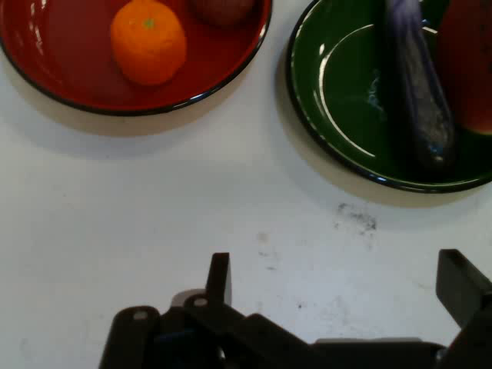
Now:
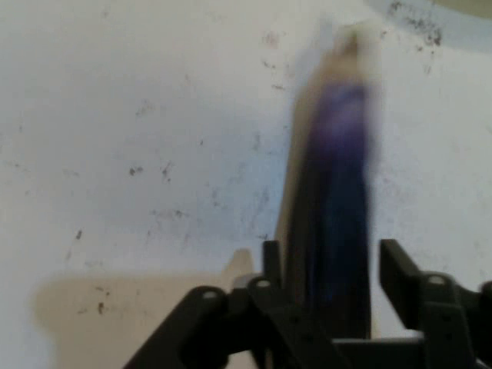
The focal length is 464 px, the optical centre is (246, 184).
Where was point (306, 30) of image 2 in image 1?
[284, 228]
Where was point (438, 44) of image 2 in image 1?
[374, 228]
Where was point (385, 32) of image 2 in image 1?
[337, 224]
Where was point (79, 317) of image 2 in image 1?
out of view
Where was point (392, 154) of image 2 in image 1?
[354, 309]
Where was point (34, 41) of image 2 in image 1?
[107, 255]
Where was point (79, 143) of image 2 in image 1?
hidden
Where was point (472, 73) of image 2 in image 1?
[400, 246]
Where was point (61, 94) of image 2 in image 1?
[126, 289]
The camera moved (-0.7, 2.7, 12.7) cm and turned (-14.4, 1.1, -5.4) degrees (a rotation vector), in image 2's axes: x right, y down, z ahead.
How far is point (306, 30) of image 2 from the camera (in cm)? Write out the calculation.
Match in image 1: (284, 228)
Lens distortion: small
With the camera's turn undone = (284, 228) rotated by (14.4, -1.1, 5.4) degrees = (276, 114)
Shift in y = 114 − 30 = 84 px
Pixels from centre = 114 − 184 = -70 px
Depth = (focal length × move down − pixels from centre × move ahead) ÷ shift = (464 × 2.7 − (-70) × 12.7) ÷ 84 = (1252.8 − (-889)) ÷ 84 = 2141.8 ÷ 84 = 25.5 cm
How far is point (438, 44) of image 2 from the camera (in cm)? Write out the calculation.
Match in image 1: (374, 228)
Lens distortion: small
With the camera's turn undone = (374, 228) rotated by (14.4, -1.1, 5.4) degrees = (366, 122)
Shift in y = 122 − 44 = 78 px
Pixels from centre = 122 − 184 = -62 px
Depth = (focal length × move down − pixels from centre × move ahead) ÷ shift = (464 × 2.7 − (-62) × 12.7) ÷ 78 = (1252.8 − (-787.4)) ÷ 78 = 2040.2 ÷ 78 = 26.2 cm
